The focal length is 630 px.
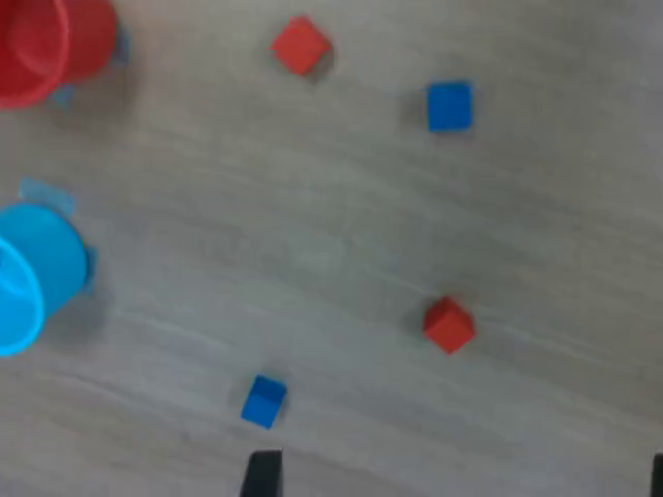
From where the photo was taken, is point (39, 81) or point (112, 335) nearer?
point (39, 81)

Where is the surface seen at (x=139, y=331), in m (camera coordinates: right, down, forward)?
(-0.152, 0.065, 0.507)

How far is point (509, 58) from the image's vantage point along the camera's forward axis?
0.39 meters

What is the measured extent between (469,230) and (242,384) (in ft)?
0.72

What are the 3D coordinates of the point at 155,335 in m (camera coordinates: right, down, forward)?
(-0.139, 0.068, 0.505)

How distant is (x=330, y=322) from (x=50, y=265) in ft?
0.66

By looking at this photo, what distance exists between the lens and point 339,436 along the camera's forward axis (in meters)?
0.51

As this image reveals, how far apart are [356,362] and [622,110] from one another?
0.25 meters

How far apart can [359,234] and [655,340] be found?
0.21m

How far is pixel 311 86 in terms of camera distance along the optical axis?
41.5cm

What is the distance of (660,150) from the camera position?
1.291 ft

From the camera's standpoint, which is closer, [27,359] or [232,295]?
[232,295]

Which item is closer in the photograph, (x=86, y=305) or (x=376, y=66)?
(x=376, y=66)

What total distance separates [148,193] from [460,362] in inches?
10.24

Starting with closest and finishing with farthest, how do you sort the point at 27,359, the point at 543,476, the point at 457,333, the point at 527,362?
the point at 457,333, the point at 527,362, the point at 543,476, the point at 27,359

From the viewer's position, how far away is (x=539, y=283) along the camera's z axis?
1.431 ft

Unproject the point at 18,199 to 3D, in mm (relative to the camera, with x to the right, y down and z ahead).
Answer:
(-235, -38, 481)

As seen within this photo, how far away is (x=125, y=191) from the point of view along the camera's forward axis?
1.521ft

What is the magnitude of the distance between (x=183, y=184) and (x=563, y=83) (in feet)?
0.86

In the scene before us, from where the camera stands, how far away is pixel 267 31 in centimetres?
40.7

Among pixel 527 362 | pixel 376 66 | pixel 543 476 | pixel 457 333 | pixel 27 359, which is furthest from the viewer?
pixel 27 359

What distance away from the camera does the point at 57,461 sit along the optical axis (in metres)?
0.57

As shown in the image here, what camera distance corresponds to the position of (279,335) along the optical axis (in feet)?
1.60
